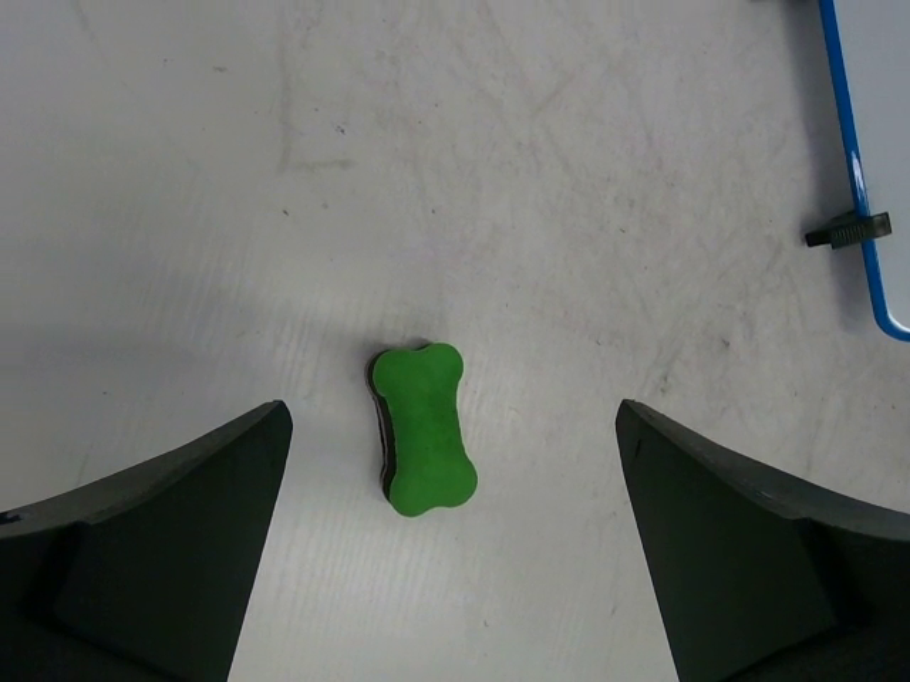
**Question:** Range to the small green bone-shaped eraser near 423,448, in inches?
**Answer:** 9.2 inches

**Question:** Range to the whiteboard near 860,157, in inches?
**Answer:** 12.5 inches

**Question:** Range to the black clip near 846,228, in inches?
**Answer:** 12.7 inches

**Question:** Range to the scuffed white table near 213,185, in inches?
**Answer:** 8.6 inches

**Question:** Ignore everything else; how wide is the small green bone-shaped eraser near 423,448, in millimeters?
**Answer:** 34 millimeters

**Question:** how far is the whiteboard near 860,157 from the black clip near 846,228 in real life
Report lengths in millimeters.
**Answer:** 41 millimeters

